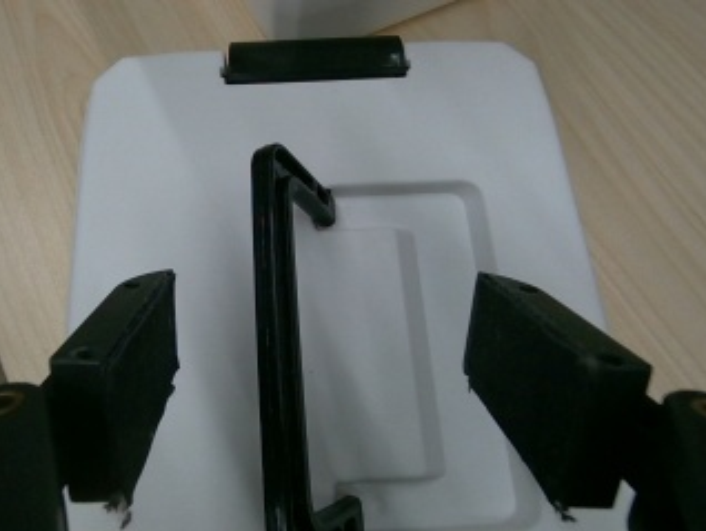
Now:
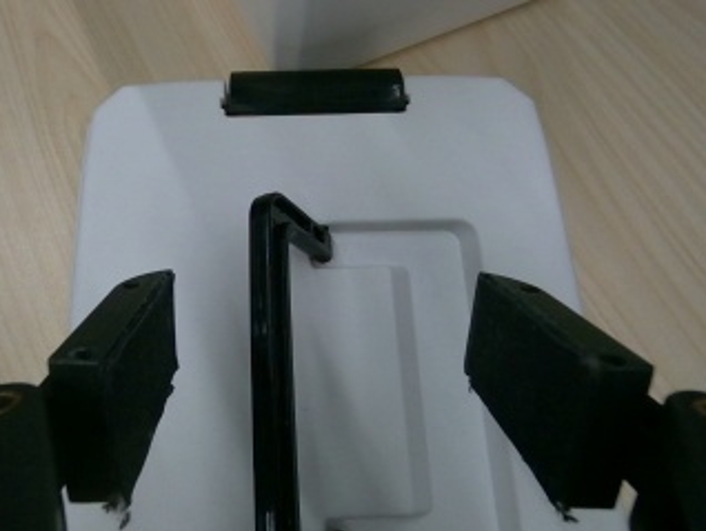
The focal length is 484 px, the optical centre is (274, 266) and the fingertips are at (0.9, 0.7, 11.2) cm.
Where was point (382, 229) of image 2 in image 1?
[386, 193]
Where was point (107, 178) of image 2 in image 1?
[107, 148]
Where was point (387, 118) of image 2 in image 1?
[388, 84]
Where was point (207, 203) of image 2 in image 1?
[209, 169]
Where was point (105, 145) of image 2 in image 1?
[105, 115]
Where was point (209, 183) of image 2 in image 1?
[210, 150]
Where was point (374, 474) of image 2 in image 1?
[383, 436]
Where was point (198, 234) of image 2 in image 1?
[201, 201]
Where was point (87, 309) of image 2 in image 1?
[88, 302]
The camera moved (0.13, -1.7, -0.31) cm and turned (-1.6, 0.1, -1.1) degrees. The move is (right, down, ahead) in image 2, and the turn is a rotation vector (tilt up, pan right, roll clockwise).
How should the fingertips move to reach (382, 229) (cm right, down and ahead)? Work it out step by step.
Same point in image 1: (386, 193)
Lens distortion: small
With the camera's turn undone = (386, 193) rotated by (1.6, -0.1, 1.1) degrees = (387, 181)
Shift in y = 181 - 229 = -48 px
Pixels from centre = 181 - 266 = -85 px
Depth = (focal length × move down - pixels from centre × move ahead) / shift = (484 × (-1.7) - (-85) × (-0.31)) / (-48) = (-822.8 - 26.35) / (-48) = -849.15 / (-48) = 17.7 cm
Right of the camera = (x - centre x) × depth / focal length = (382 - 274) × 17.7 / 484 = 3.9 cm
Down from the camera = (y - centre y) × depth / focal length = (229 - 266) × 17.7 / 484 = -1.4 cm
Offset = (right, down, depth) - fingertips = (3.9, -1.4, 17.7) - (0.9, 0.7, 11.2) = (3.0, -2.1, 6.5) cm
Between the fingers? no
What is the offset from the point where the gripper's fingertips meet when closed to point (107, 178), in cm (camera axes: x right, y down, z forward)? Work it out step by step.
Same point in image 1: (107, 148)
Lens distortion: small
With the camera's turn undone = (107, 148) rotated by (1.6, -0.1, 1.1) degrees = (107, 130)
Shift in y = 130 - 178 = -48 px
Pixels from centre = 130 - 266 = -136 px
Depth = (focal length × move down - pixels from centre × move ahead) / shift = (484 × (-1.7) - (-136) × (-0.31)) / (-48) = (-822.8 - 42.16) / (-48) = -864.96 / (-48) = 18.0 cm
Right of the camera = (x - centre x) × depth / focal length = (107 - 274) × 18.0 / 484 = -6.2 cm
Down from the camera = (y - centre y) × depth / focal length = (178 - 266) × 18.0 / 484 = -3.3 cm
Offset = (right, down, depth) - fingertips = (-6.2, -3.3, 18.0) - (0.9, 0.7, 11.2) = (-7.1, -4.0, 6.8) cm
Between the fingers? no
